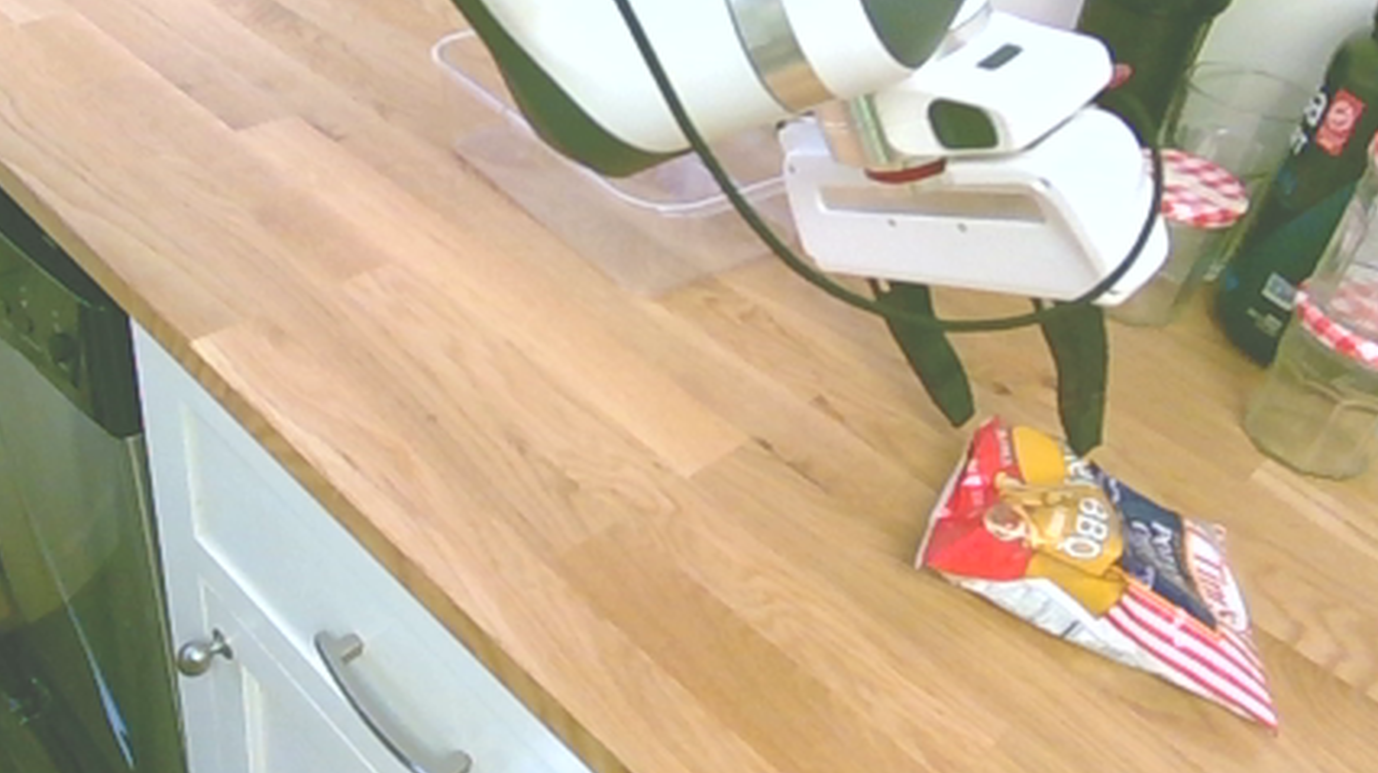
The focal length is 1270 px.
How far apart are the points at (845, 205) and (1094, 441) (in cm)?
16.3
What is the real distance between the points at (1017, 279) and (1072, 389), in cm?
6.3
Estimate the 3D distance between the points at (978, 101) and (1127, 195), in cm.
7.2
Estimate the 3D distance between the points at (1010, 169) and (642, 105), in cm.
15.6
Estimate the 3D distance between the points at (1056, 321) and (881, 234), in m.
0.10
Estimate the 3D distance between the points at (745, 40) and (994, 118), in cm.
11.7
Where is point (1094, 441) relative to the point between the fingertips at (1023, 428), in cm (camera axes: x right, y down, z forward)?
1.6, 0.3, -4.7
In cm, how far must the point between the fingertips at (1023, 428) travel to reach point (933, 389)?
5.0
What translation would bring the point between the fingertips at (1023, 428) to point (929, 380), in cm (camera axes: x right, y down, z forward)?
-4.1, -2.4, 2.4
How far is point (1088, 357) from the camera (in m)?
0.57
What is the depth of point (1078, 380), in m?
0.57
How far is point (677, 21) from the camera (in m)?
0.46
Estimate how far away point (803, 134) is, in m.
0.65
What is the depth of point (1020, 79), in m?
0.51
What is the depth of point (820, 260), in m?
0.68
